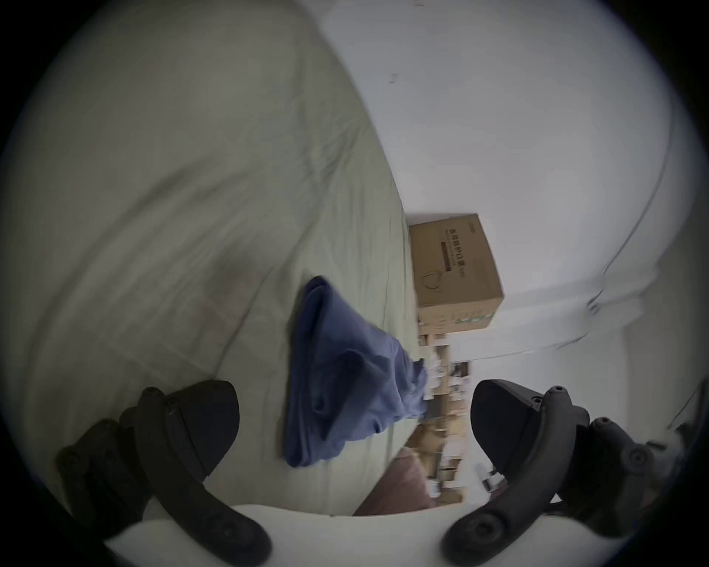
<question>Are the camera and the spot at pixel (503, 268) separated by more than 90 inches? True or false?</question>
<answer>False.</answer>
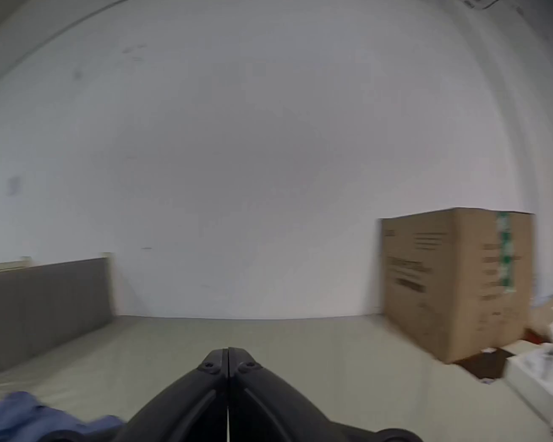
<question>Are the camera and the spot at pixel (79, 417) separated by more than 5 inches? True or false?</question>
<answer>True.</answer>
